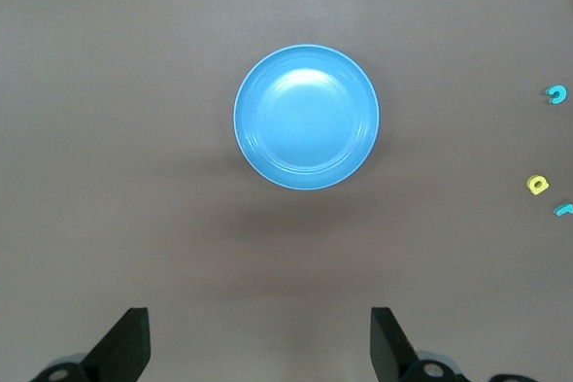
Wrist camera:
1. For the gripper to line up with the blue plate @ column 306, row 116, what vertical move in the tool frame is needed?
10.8 centimeters up
2. how far ahead of the gripper tips is the blue plate @ column 306, row 116 along its axis
37.3 centimeters
3. The blue plate @ column 306, row 116 sits on which side of the fingers, left or right?
Right
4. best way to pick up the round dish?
Pinch it by the rim with one jaw inside and one outside, and keep it level as you lift.
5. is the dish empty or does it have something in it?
It's empty.
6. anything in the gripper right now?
No, there's nothing between the jaws.
